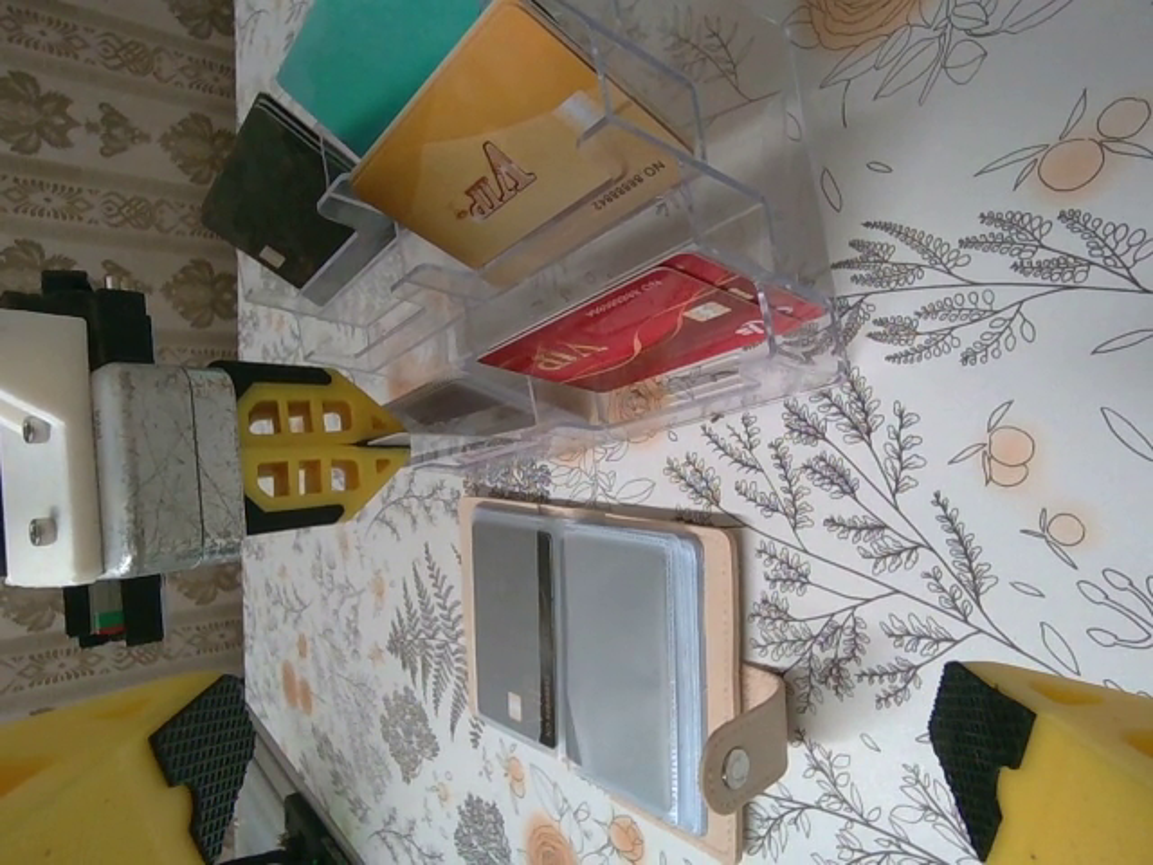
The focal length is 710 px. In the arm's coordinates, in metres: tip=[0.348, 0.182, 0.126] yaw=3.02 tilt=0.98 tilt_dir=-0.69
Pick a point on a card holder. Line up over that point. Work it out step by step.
Card holder: at (642, 698)
Going straight down, the gripper lands at: (962, 584)
Offset right in the image ≈ -0.102 m
Offset up in the image ≈ -0.051 m
Image right, in the arm's axes = (cos(yaw), sin(yaw)) = (cos(3.02), sin(3.02)) = (-0.993, 0.121)
Image up, in the arm's axes = (-sin(yaw), cos(yaw)) = (-0.121, -0.993)
Move = offset right * image right + offset up * image up = -0.102 * (-0.993, 0.121) + (-0.051) * (-0.121, -0.993) = (0.107, 0.038) m
Target = tip + move = (0.348, 0.182) + (0.107, 0.038) = (0.455, 0.220) m
Distance to move = sqrt(0.107^2 + 0.038^2) = 0.114 m
Lined up to begin with (within 0.02 m)? 0.114 >= 0.02, so no
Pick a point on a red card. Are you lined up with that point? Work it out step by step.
Red card: at (662, 323)
Going straight down, the gripper lands at: (962, 584)
Offset right in the image ≈ -0.062 m
Offset up in the image ≈ 0.067 m
Image right, in the arm's axes = (cos(yaw), sin(yaw)) = (cos(3.02), sin(3.02)) = (-0.993, 0.121)
Image up, in the arm's axes = (-sin(yaw), cos(yaw)) = (-0.121, -0.993)
Move = offset right * image right + offset up * image up = -0.062 * (-0.993, 0.121) + 0.067 * (-0.121, -0.993) = (0.053, -0.074) m
Target = tip + move = (0.348, 0.182) + (0.053, -0.074) = (0.401, 0.108) m
Distance to move = sqrt(0.053^2 + (-0.074)^2) = 0.091 m
Lined up (within 0.02 m)? 0.091 >= 0.02, so no
